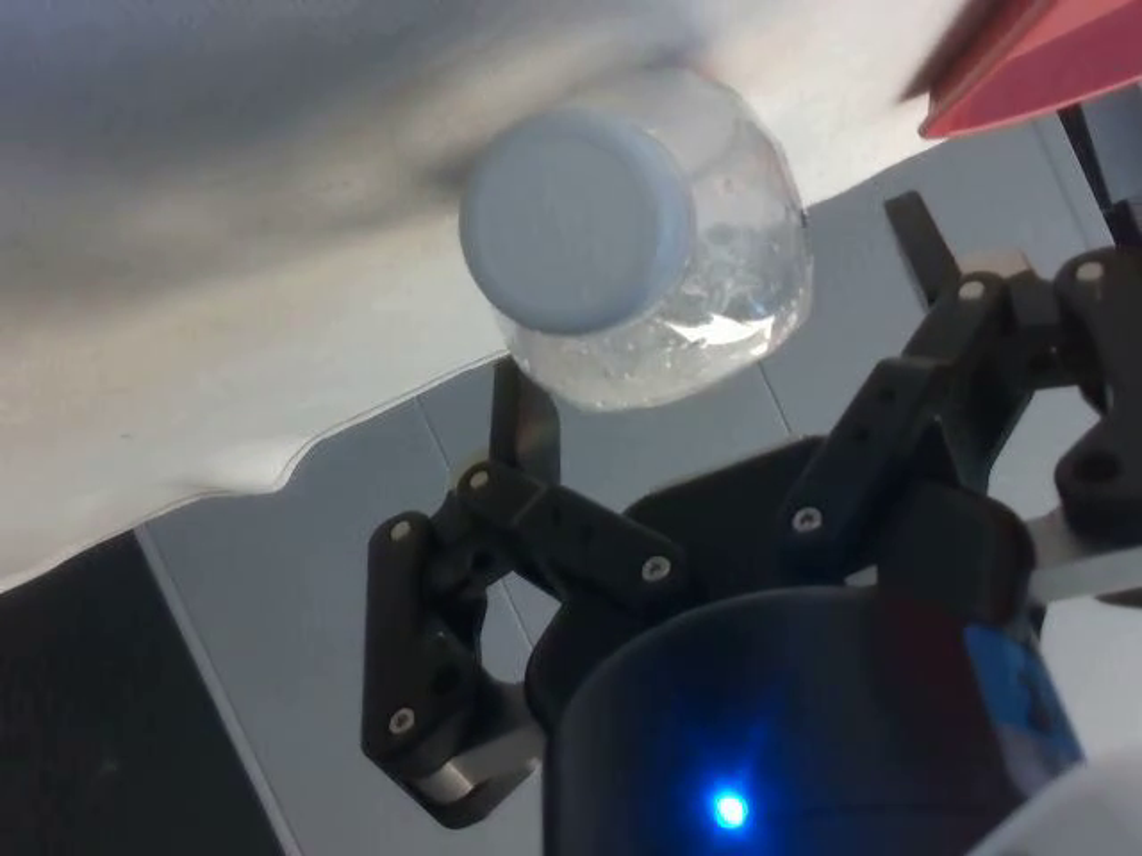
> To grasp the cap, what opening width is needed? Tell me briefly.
3.3 centimetres wide.
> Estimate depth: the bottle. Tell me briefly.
Roughly 14.9 centimetres from the viewpoint.
